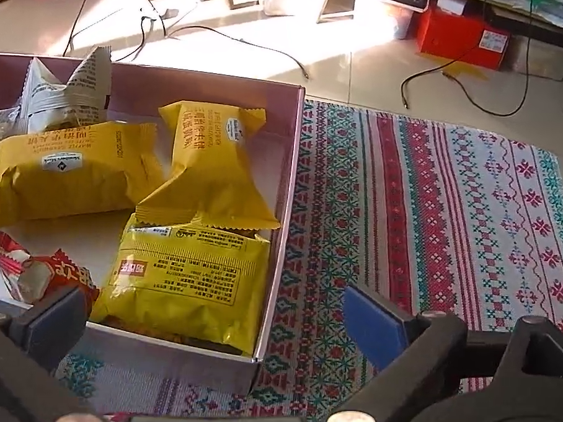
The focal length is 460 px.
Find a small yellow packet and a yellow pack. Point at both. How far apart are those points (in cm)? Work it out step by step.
Small yellow packet: pixel (191, 281), depth: about 19.9 cm
Yellow pack: pixel (105, 166), depth: about 25.0 cm
Difference in the image plane: about 7.2 cm
Depth difference = 25.0 - 19.9 = 5.1 cm
Distance = sqrt(difference in the image plane^2 + depth difference^2) = sqrt(7.2^2 + 5.1^2) = 8.8 cm
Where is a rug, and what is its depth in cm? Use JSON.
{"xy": [443, 216], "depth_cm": 28.5}
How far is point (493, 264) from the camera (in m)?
0.258
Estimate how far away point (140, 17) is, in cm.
111.2
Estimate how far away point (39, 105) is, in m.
0.285
